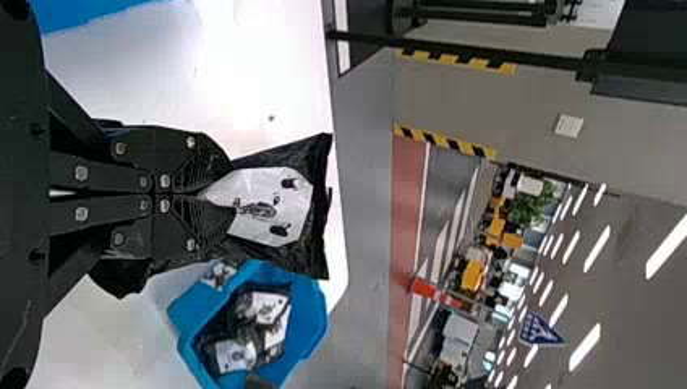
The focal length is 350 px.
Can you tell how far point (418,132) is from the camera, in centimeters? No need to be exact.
In this image, the depth of point (418,132) is roughly 264 centimeters.
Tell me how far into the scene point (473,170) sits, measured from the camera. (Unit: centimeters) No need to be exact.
In camera coordinates, point (473,170) has a depth of 641 centimeters.
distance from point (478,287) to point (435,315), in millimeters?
Taking depth into account, point (478,287) and point (435,315) are 1392 millimeters apart.
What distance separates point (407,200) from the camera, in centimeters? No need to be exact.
The distance between the lens and point (407,200) is 369 centimeters.
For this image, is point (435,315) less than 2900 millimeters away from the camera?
No
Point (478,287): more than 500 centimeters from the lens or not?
Yes
